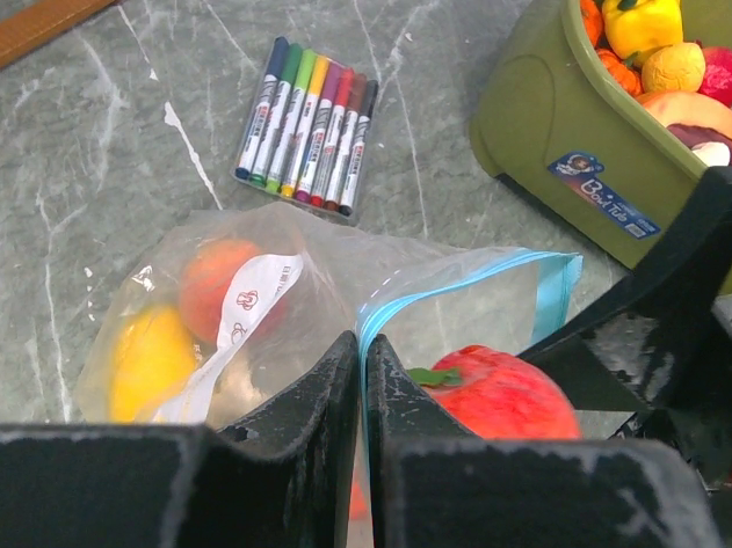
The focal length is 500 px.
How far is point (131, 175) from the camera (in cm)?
35.8
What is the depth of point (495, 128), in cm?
46.4
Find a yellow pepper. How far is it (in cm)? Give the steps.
Location: (643, 26)
Endpoints: (606, 33), (682, 33)
Apparent size = 682 - 606 = 76 px
True size ~ 7.5 cm
Distance = focal length * true size / apparent size = 500 * 7.5 / 76 = 49.3 cm
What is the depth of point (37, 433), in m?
0.034
